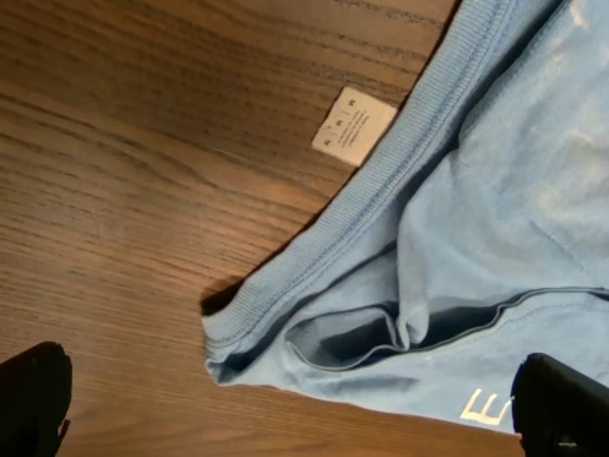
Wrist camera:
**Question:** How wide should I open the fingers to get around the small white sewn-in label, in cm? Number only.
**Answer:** 2.1

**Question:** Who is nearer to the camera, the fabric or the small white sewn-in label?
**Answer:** small white sewn-in label

